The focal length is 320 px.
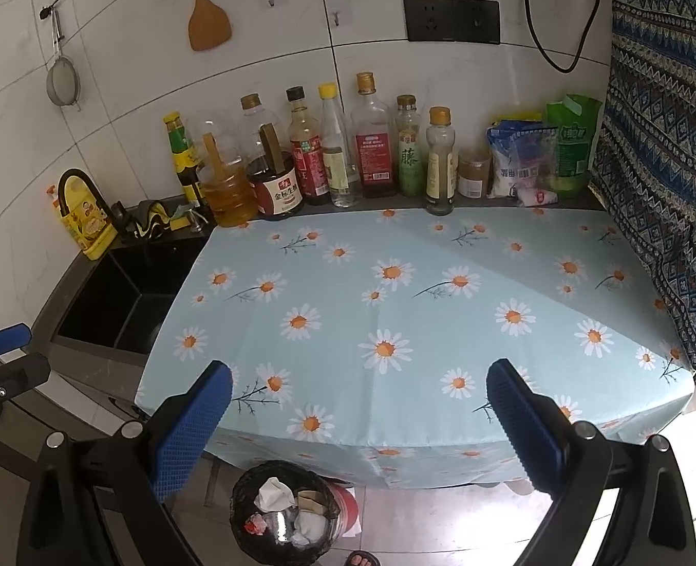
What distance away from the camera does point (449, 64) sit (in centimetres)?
45.0

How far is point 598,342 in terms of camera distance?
0.334m

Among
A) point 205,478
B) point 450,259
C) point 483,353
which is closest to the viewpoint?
point 483,353

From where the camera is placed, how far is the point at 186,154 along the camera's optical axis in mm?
580

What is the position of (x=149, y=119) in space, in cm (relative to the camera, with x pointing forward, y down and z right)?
(57.1, -38.7, -47.9)

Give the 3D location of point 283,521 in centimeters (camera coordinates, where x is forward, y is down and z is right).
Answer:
(56.8, 55.3, -15.3)

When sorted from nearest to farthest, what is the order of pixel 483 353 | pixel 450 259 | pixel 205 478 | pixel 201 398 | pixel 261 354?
pixel 201 398 → pixel 483 353 → pixel 261 354 → pixel 450 259 → pixel 205 478

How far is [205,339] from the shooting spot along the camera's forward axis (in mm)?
455

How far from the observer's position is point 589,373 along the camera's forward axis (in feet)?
1.019

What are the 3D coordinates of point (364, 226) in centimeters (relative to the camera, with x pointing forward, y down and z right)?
(57.5, -10.4, 3.0)

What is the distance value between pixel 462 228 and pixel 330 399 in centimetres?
36.7

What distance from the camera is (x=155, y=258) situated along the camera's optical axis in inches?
28.20

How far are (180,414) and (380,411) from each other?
0.982 feet

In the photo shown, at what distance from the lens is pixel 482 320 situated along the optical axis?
40.1cm

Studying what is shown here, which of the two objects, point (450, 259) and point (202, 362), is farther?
point (450, 259)

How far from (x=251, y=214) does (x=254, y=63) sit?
1.061ft

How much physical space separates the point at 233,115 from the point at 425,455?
696 millimetres

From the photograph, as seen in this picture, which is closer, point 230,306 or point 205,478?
point 230,306

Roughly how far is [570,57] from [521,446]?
67.0 centimetres

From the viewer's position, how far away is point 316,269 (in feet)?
1.702

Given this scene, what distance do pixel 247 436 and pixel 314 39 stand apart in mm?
653

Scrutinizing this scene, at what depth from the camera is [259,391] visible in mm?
384

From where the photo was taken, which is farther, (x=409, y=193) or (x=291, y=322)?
(x=409, y=193)
